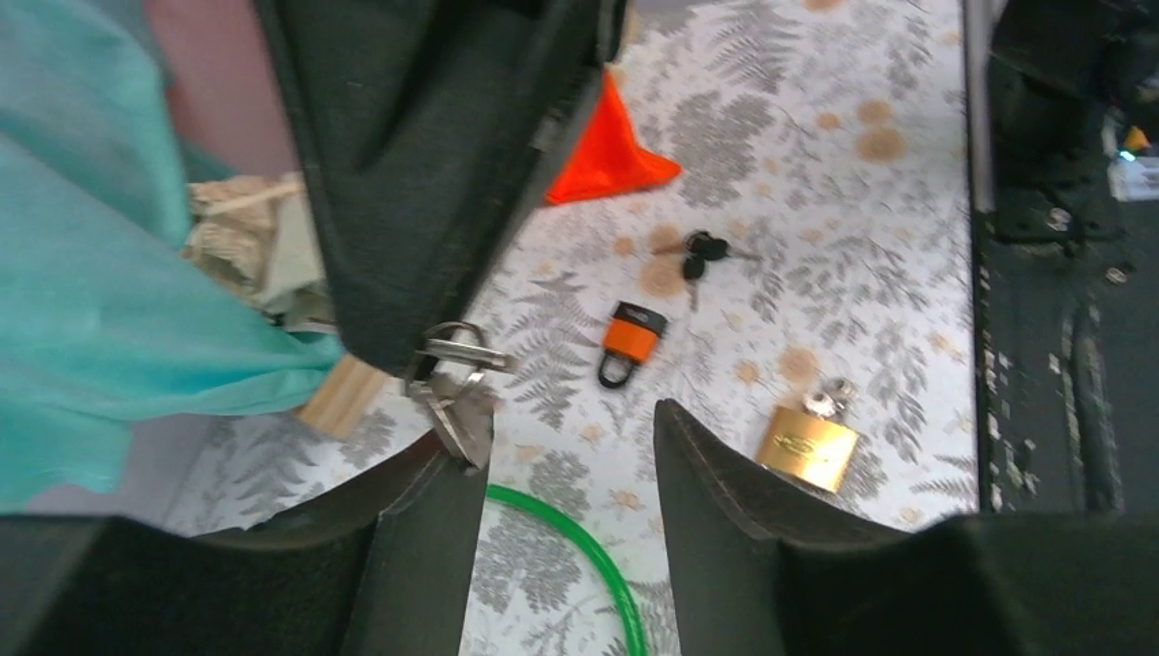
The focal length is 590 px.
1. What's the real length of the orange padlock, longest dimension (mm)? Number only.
71
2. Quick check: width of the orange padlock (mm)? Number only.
39
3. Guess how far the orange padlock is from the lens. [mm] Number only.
486
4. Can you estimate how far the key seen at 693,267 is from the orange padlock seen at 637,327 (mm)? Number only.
79
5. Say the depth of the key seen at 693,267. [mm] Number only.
514
